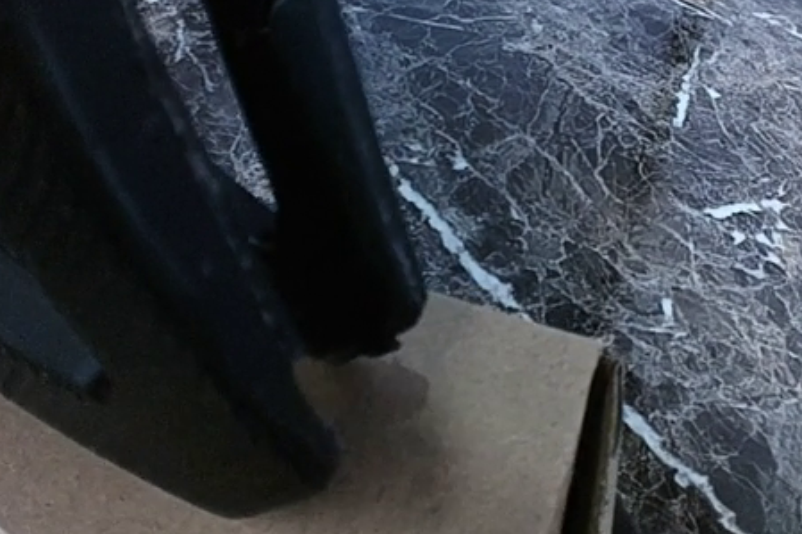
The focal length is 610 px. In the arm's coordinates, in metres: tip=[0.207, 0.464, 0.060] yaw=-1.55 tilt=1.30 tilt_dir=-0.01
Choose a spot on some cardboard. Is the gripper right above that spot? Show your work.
Cardboard: at (479, 434)
Spot straight below the gripper: (490, 489)
Gap right in the image ≈ -0.005 m
Gap up in the image ≈ -0.012 m (as if seen from straight overhead; perspective puts the point's pixel above the landing spot)
Image right, in the arm's axes = (cos(yaw), sin(yaw)) = (cos(-1.55), sin(-1.55)) = (0.021, -1.000)
Image up, in the arm's axes = (-sin(yaw), cos(yaw)) = (1.000, 0.021)
Move = gap right * image right + gap up * image up = -0.005 * (0.021, -1.000) + (-0.012) * (1.000, 0.021) = (-0.012, 0.005) m
Target = tip + move = (0.207, 0.464) + (-0.012, 0.005) = (0.195, 0.469) m
Length of the move = sqrt((-0.012)^2 + 0.005^2) = 0.013 m
Lined up (within 0.02 m)? 0.013 < 0.02, so yes
